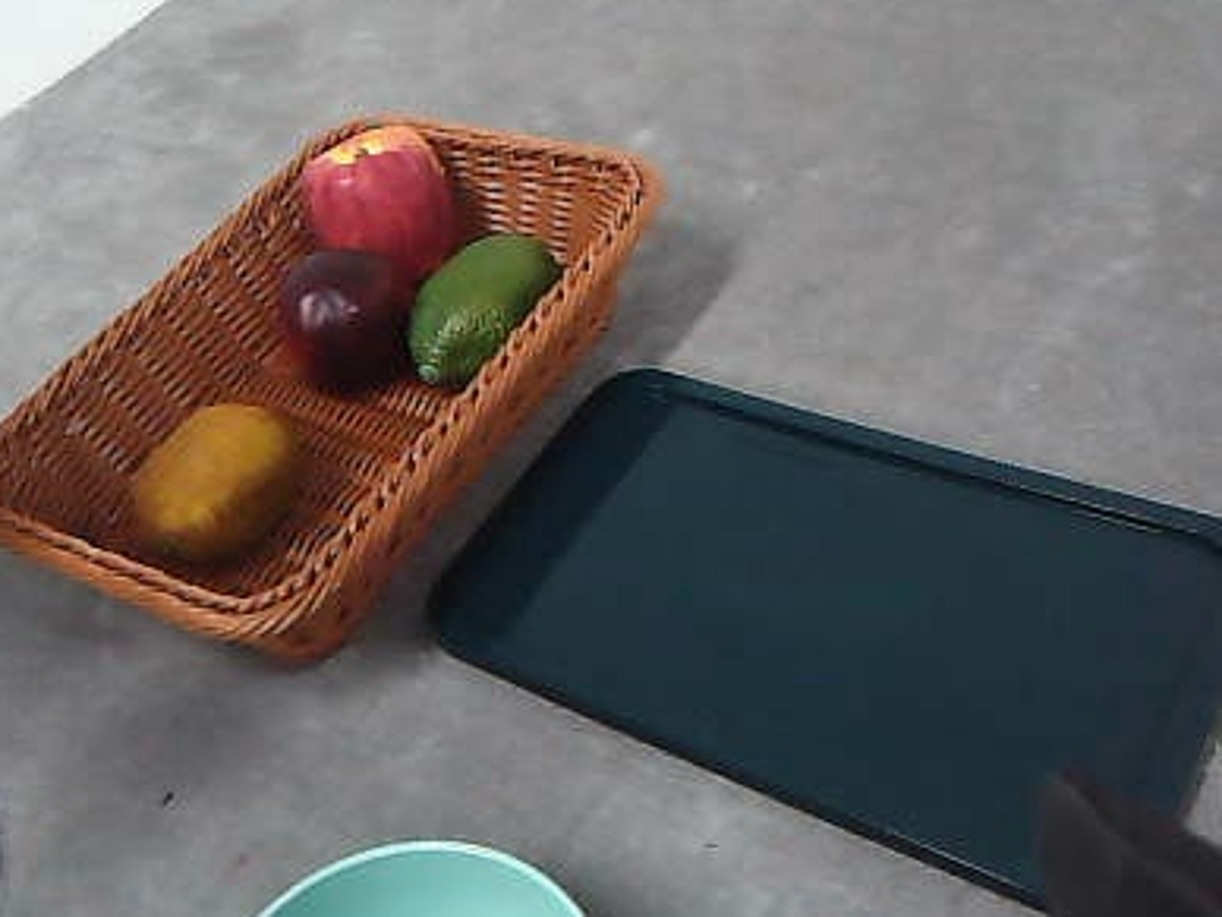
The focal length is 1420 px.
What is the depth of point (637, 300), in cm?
66.0
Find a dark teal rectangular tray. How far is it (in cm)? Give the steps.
Pixel: (880, 625)
Endpoints: (530, 473), (1208, 745)
Size in pixels = sqrt((1208 - 530)**2 + (745 - 473)**2) = 731 px
Actual size ~ 26.7 cm
Depth = focal length * actual size / size in pixels = 1420 * 26.7 / 731 = 51.9 cm
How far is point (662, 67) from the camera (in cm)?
80.2
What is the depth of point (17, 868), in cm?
51.0
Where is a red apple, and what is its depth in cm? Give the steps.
Pixel: (376, 190)
Endpoints: (314, 231), (449, 186)
Size in pixels = sqrt((449 - 314)**2 + (231 - 186)**2) = 142 px
Actual size ~ 6.5 cm
Depth = focal length * actual size / size in pixels = 1420 * 6.5 / 142 = 65.0 cm
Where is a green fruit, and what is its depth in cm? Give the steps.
Pixel: (496, 278)
Endpoints: (413, 364), (537, 240)
Size in pixels = sqrt((537 - 413)**2 + (364 - 240)**2) = 175 px
Actual size ~ 7.6 cm
Depth = focal length * actual size / size in pixels = 1420 * 7.6 / 175 = 61.7 cm
